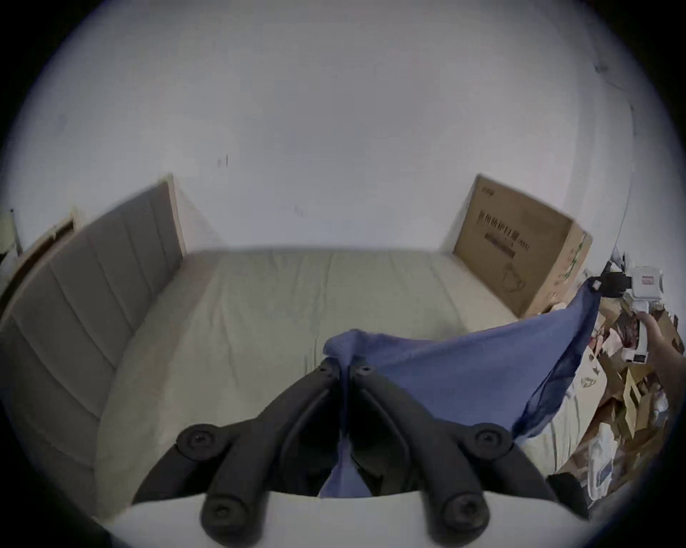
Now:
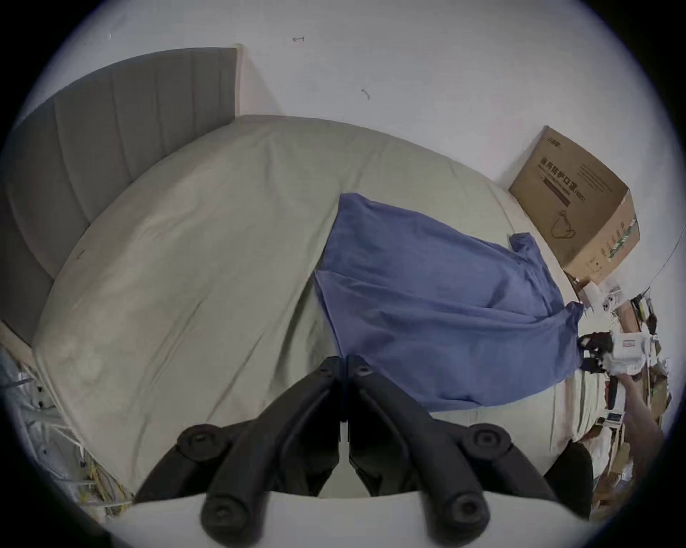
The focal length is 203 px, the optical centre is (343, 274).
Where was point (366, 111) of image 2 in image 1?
[301, 230]
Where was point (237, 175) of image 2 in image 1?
[208, 375]
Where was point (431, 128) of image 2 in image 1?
[366, 227]
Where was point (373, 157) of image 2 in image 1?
[316, 304]
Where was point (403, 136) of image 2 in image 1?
[341, 243]
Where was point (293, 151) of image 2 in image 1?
[245, 325]
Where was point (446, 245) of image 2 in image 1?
hidden
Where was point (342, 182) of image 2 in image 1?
[295, 364]
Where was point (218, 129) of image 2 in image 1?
[169, 282]
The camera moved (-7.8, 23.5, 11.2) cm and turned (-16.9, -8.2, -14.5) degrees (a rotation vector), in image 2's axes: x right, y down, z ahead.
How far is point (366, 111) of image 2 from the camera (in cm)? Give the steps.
In image 1: (301, 230)
Lens distortion: too large to triangulate
Depth by eye ≈ 70.3 cm
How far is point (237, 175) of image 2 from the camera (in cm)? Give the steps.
In image 1: (208, 375)
Lens distortion: too large to triangulate
Depth by eye ≈ 34.3 cm
